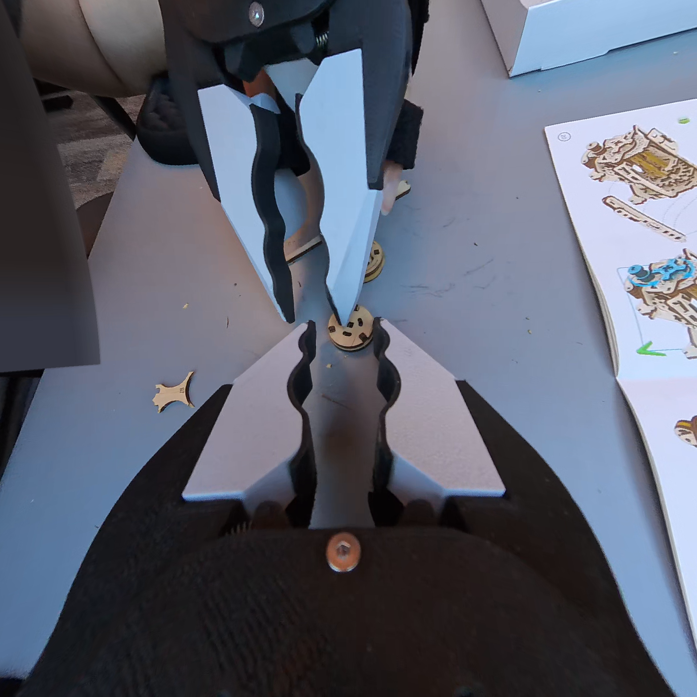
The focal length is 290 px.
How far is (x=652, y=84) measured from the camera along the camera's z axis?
170mm

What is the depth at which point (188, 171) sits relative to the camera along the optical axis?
23.1 centimetres

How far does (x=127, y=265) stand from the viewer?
212mm

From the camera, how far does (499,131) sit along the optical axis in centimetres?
18.2

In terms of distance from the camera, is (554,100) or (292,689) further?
(554,100)

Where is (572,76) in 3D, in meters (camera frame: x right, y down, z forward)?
(0.141, -0.171, 0.184)

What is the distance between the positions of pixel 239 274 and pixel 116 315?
0.300 feet

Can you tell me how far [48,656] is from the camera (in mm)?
43

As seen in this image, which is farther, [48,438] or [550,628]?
[48,438]

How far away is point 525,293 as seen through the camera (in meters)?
0.15

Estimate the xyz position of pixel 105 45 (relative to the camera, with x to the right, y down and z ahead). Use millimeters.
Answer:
(-190, -237, 229)

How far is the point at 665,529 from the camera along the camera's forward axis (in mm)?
110

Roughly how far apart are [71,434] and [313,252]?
184 mm

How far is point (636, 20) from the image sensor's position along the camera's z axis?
0.17 metres

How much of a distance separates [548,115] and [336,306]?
7.09 inches

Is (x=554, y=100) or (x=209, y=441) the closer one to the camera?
(x=209, y=441)

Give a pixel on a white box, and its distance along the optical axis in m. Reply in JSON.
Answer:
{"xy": [584, 34], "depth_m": 0.173}

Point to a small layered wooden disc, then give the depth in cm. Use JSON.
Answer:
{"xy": [350, 334], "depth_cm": 15.6}

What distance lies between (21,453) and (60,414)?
1.22 inches

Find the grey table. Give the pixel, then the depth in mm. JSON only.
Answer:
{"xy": [471, 264], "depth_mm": 159}
